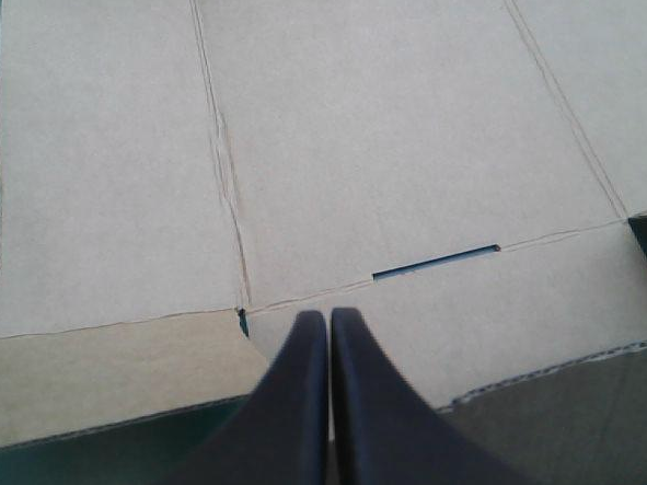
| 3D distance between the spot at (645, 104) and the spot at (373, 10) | 15.3 cm |
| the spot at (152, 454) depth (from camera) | 22.9 cm |
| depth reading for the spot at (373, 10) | 30.8 cm |
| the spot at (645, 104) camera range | 27.6 cm |
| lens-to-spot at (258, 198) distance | 26.9 cm |
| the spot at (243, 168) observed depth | 27.6 cm |
